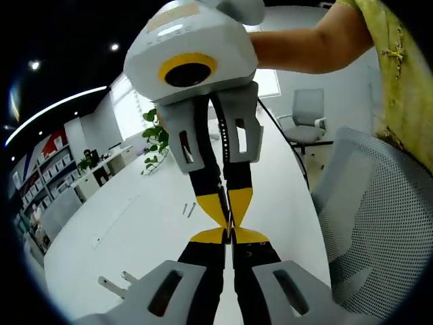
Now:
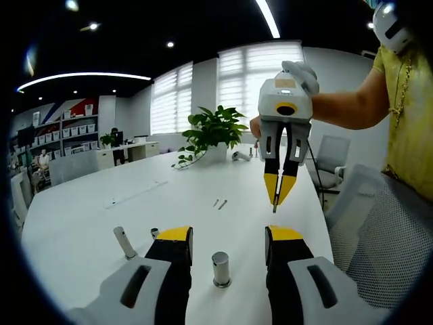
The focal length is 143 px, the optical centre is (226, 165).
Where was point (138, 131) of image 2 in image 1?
[111, 142]
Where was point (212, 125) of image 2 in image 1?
hidden
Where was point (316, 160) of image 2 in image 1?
[293, 116]
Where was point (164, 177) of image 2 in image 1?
[135, 191]
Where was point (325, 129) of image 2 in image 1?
[294, 83]
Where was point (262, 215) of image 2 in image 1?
hidden
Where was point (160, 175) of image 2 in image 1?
[132, 188]
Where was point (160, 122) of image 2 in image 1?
[128, 124]
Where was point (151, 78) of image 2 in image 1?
[106, 86]
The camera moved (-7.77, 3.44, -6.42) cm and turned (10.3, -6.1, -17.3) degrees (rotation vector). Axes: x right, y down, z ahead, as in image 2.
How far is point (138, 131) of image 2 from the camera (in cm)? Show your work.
In image 1: (111, 142)
Lens distortion: too large to triangulate
Estimated depth ≈ 414.0 cm
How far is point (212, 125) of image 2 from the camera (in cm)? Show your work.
In image 1: hidden, so can't triangulate
Estimated depth ≈ 80.6 cm
